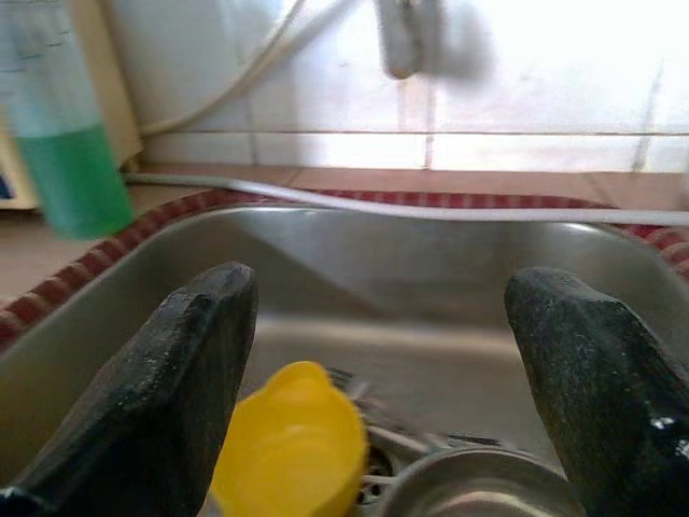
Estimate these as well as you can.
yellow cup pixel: 292,452
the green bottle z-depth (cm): 29.4
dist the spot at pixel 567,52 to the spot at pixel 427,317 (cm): 25.8
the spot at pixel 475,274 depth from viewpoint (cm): 37.3
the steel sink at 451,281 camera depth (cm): 38.2
